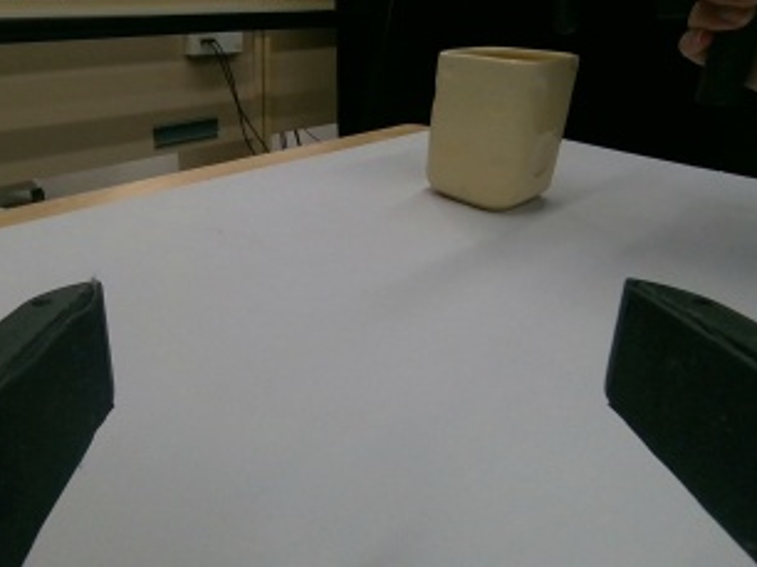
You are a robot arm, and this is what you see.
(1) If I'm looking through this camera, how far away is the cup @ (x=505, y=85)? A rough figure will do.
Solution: 14 inches.
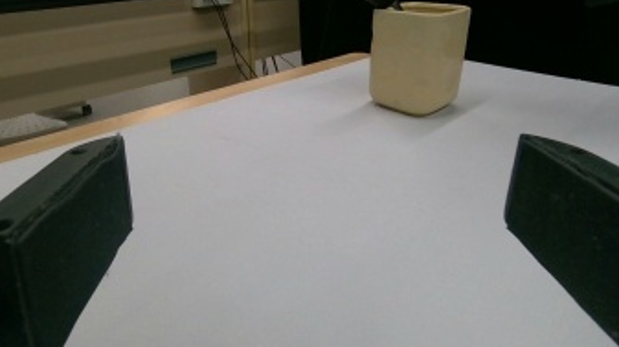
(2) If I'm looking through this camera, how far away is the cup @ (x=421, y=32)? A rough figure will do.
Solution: 15 inches.
